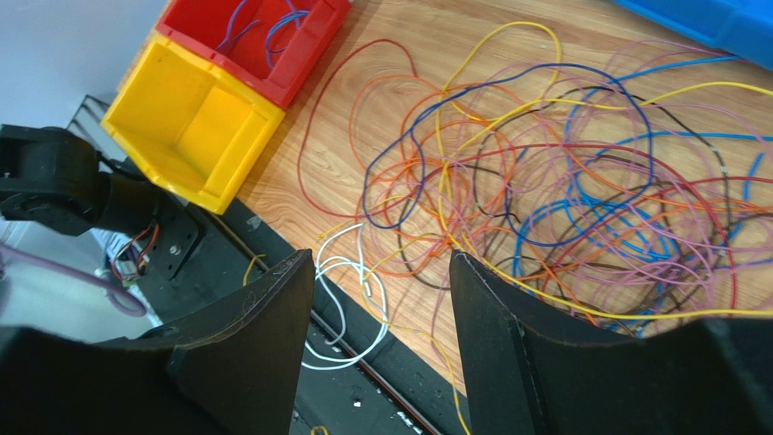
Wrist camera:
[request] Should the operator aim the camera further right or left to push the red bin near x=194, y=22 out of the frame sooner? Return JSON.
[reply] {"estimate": "right"}
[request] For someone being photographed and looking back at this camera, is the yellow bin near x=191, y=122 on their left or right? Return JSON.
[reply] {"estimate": "right"}
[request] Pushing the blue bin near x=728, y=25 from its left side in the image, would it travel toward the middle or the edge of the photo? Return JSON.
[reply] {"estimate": "the edge"}
